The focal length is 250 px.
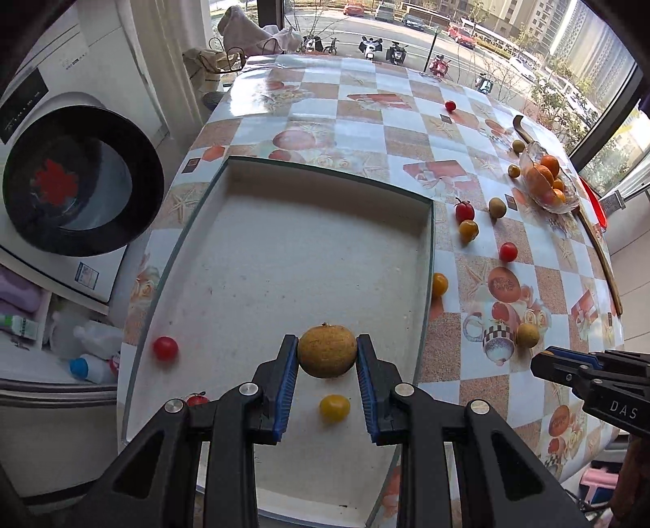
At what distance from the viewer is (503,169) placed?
291mm

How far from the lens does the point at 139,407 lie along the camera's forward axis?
0.147 meters

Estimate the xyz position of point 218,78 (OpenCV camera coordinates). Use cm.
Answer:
(-42.7, -78.2, 67.9)

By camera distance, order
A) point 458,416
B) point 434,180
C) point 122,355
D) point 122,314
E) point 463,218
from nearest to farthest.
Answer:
1. point 458,416
2. point 122,355
3. point 463,218
4. point 434,180
5. point 122,314

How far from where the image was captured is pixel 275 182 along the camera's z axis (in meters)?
0.239

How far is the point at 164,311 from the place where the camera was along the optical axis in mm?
181

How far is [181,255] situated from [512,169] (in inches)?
17.26

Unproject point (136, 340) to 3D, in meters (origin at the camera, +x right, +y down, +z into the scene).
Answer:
(-0.185, 0.061, 0.185)

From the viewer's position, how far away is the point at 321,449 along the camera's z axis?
0.162m

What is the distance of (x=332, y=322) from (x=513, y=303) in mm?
201

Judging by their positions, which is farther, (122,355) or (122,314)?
(122,314)

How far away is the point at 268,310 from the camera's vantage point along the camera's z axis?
199 mm

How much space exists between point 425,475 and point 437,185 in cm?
29.2

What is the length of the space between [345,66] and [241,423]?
1.775 ft

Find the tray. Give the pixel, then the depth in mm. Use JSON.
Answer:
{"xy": [284, 260], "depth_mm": 216}

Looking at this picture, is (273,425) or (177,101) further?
(177,101)

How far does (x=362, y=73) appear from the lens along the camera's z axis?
35.1 cm

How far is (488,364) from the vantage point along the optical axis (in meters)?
0.196
